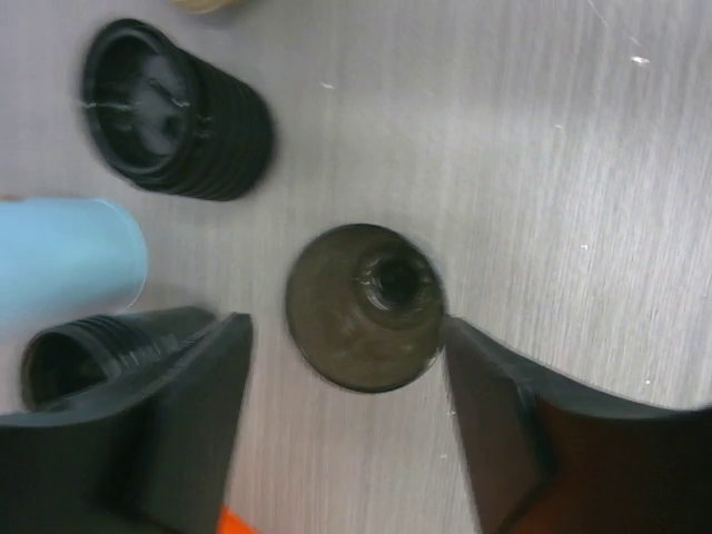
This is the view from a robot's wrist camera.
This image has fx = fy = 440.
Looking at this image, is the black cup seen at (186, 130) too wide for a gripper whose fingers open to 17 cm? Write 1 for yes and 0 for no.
0
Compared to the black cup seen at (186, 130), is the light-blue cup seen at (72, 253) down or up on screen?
down
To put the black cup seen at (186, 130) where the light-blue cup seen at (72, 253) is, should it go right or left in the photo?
left
